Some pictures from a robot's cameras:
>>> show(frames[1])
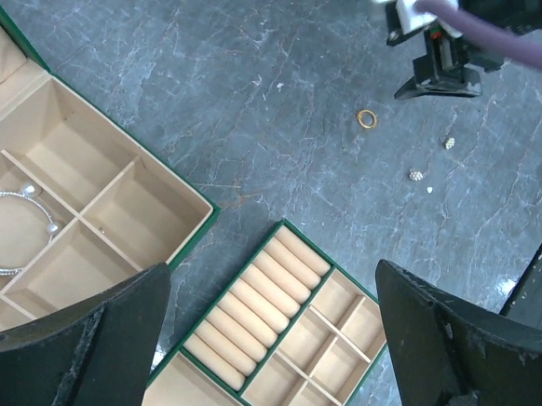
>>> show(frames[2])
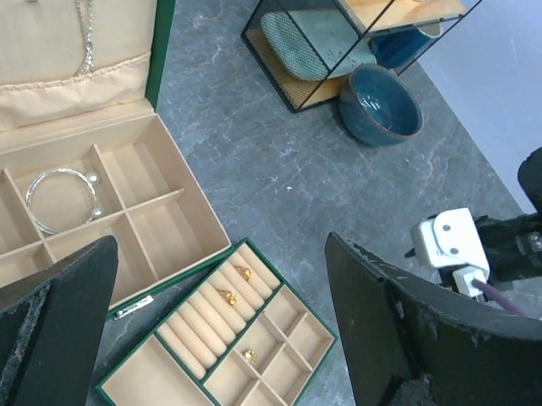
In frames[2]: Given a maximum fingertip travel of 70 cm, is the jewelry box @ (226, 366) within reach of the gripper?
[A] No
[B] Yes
[B] Yes
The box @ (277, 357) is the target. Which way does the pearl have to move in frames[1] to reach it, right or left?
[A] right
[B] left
[A] right
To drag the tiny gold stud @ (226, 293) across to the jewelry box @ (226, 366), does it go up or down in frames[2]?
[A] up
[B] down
[B] down
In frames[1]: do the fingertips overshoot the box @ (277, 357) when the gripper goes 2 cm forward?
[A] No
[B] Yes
[A] No
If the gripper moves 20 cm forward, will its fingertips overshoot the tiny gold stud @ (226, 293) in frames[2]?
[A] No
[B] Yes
[B] Yes
